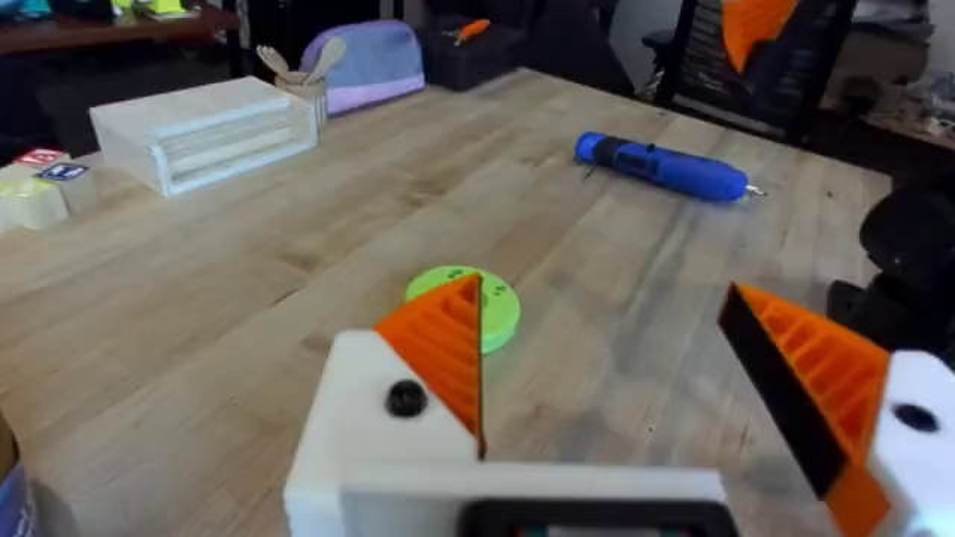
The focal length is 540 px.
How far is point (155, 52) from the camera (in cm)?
318.0
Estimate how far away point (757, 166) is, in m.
0.773
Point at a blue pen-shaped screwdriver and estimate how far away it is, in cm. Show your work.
Pixel: (661, 164)
Endpoints: (575, 143), (758, 193)
Span in the image = √((758 - 575)² + (193 - 143)²) = 190 px
Actual span ≈ 24.0 cm
Distance = focal length × actual span / span in the image = 540 × 24.0 / 190 = 68.2 cm
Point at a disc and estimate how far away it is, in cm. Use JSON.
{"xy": [500, 312], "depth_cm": 41.4}
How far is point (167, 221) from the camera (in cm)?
49.4
